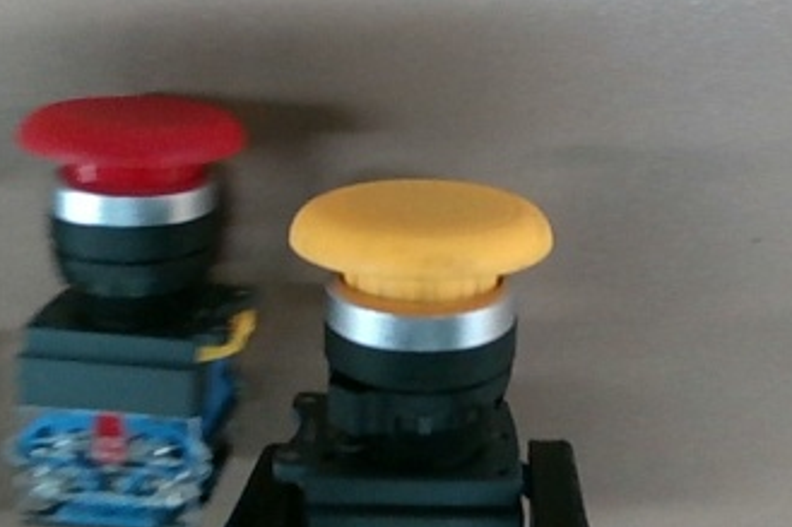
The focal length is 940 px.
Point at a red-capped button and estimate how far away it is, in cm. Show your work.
Location: (121, 147)
Edge pixels: (28, 150), (244, 140)
Apparent size = sqrt((244 - 28)^2 + (150 - 140)^2) = 216 px
Real size: about 3.7 cm
Depth = focal length * real size / apparent size = 940 * 3.7 / 216 = 16.1 cm
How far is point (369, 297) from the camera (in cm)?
14.2
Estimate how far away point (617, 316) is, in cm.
19.6
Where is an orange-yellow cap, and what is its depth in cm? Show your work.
Location: (427, 244)
Edge pixels: (292, 244), (550, 244)
Apparent size = 550 - 292 = 258 px
Real size: about 3.9 cm
Depth = focal length * real size / apparent size = 940 * 3.9 / 258 = 14.2 cm
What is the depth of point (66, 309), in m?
0.17
